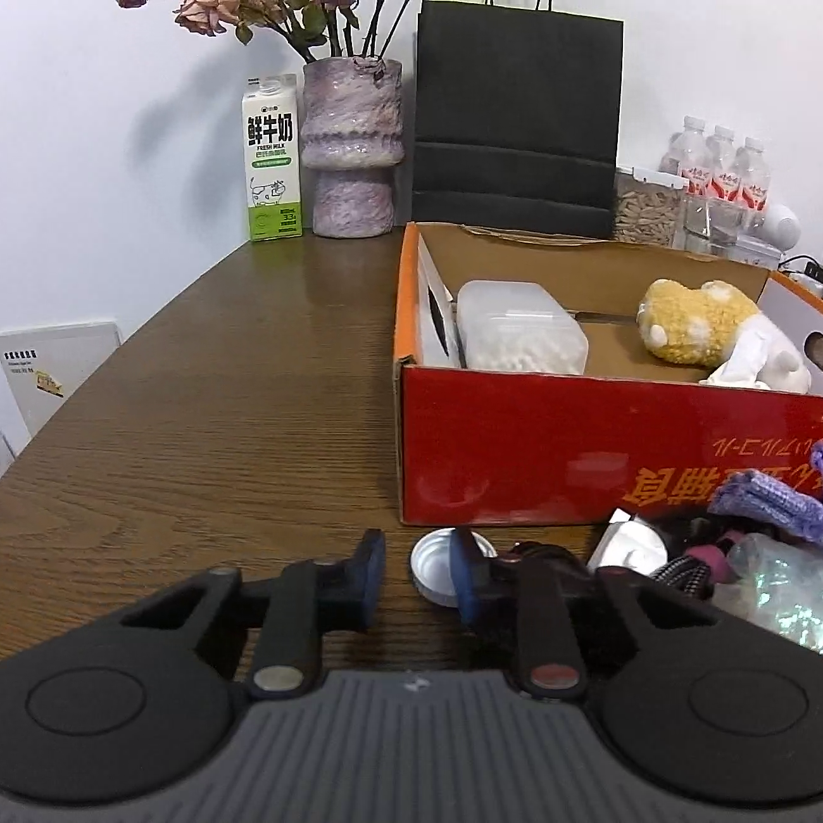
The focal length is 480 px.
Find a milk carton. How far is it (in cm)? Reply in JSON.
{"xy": [272, 204], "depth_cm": 56.2}
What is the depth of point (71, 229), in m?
0.653
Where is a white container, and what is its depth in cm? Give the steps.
Pixel: (511, 326)
Endpoints: (457, 324), (581, 330)
Span in pixels = √((581 − 457)² + (330 − 324)²) = 124 px
Physical span ≈ 7.0 cm
Distance = focal length × physical span / span in pixels = 480 × 7.0 / 124 = 27.1 cm
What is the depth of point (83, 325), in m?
0.763
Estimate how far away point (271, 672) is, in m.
0.060
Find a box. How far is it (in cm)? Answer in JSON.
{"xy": [522, 449], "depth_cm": 15.7}
